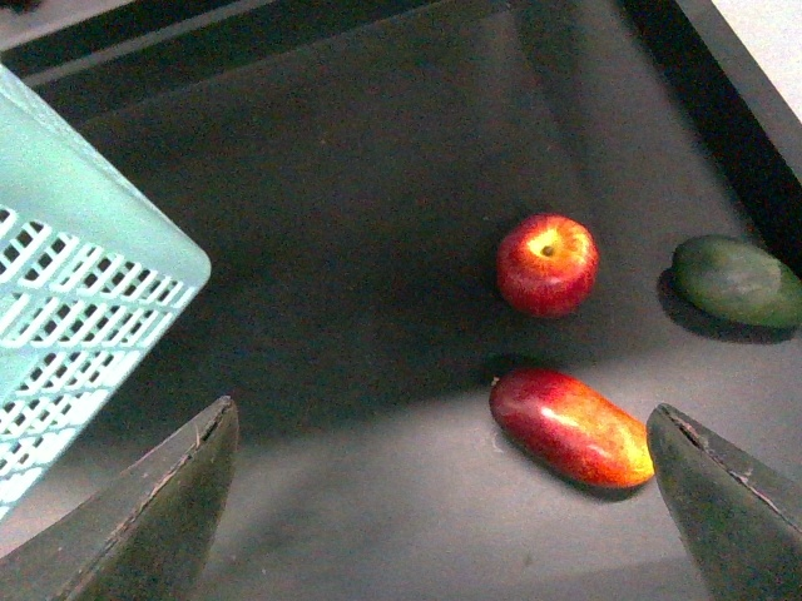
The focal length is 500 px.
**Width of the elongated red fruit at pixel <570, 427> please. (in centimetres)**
Somewhere near 6.1 centimetres.

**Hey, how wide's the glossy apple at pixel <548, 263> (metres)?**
About 0.077 metres across.

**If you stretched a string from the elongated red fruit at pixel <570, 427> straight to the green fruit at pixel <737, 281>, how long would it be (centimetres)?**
Around 16.4 centimetres, point to point.

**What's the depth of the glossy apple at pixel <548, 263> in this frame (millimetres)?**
Looks like 380 millimetres.

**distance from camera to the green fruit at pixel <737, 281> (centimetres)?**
I'd say 35.9 centimetres.

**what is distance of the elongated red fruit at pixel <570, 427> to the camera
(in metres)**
Roughly 0.341 metres.

